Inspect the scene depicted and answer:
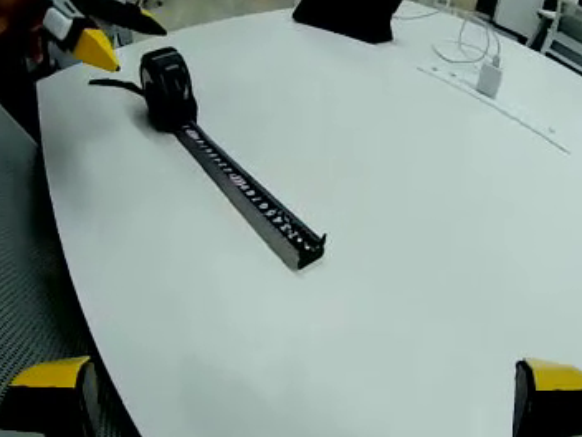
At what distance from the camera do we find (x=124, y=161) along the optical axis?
34.1 cm

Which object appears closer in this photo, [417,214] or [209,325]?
[209,325]

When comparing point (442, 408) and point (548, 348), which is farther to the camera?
point (548, 348)

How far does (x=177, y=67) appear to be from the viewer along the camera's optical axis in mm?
344

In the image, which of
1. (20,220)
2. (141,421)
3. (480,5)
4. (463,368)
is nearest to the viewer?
(141,421)

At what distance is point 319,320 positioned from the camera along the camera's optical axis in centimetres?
22.8

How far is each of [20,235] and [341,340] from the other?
300mm

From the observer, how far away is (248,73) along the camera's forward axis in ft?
1.618

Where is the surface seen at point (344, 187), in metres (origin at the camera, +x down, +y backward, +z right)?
(-0.028, -0.320, 0.050)

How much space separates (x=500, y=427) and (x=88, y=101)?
23.59 inches

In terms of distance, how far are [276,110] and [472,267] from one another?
28.6cm

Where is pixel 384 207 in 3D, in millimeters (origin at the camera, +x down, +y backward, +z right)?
(-9, -303, 83)

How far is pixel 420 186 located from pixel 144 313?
0.268 m

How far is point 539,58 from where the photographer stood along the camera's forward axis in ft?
2.436

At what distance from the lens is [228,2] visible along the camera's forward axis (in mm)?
3522

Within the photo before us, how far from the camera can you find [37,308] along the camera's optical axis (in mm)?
219

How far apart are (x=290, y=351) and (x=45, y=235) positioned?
0.876 ft

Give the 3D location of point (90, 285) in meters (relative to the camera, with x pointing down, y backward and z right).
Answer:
(0.053, -0.236, -0.155)

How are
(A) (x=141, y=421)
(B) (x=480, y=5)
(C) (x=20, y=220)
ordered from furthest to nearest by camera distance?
(B) (x=480, y=5), (C) (x=20, y=220), (A) (x=141, y=421)

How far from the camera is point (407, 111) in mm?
428

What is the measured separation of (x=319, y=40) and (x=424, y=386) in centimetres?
61.9

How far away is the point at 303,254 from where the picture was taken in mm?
251
